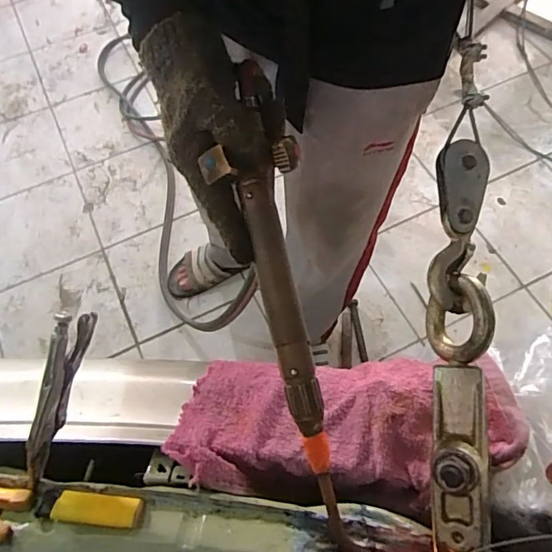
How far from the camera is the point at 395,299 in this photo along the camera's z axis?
1.26 meters

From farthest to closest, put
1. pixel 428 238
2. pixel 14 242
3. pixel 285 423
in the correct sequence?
pixel 14 242 → pixel 428 238 → pixel 285 423

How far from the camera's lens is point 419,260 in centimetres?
130.8

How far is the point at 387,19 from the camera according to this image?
1.404 ft

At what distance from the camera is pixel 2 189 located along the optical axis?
5.206 ft

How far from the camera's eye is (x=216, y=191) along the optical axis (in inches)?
14.59

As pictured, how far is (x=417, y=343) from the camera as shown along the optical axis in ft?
3.91

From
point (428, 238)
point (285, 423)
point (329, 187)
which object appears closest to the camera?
point (285, 423)

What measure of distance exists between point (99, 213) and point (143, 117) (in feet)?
1.23

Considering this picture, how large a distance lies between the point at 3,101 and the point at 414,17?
1784mm

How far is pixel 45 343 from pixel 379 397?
1.10 meters

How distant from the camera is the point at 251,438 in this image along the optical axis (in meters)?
0.45

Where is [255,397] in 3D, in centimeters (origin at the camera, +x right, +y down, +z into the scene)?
(-2.0, 12.0, 49.4)

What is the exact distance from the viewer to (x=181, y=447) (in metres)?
0.45

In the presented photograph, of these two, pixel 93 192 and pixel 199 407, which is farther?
pixel 93 192

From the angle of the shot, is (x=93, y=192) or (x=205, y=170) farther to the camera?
(x=93, y=192)

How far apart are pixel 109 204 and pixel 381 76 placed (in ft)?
3.94

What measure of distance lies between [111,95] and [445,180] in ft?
5.23

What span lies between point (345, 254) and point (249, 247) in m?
0.42

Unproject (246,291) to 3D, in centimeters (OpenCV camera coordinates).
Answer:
(-5.2, 2.8, 88.5)

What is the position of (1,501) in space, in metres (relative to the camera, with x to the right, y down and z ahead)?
(-0.224, 0.184, 0.416)

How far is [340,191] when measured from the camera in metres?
0.63

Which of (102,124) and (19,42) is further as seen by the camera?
(19,42)
